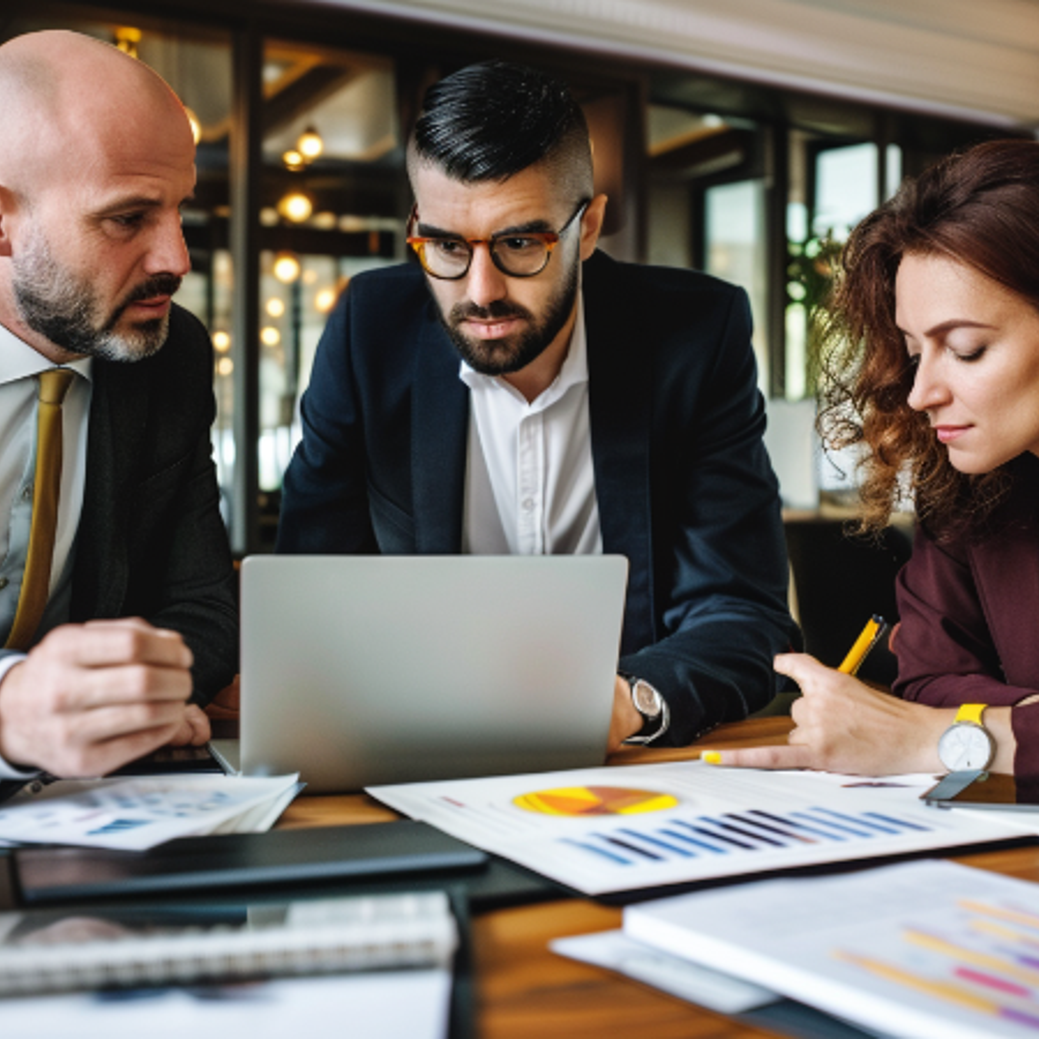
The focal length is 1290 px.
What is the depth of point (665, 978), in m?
0.628
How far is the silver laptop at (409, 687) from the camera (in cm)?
105.1
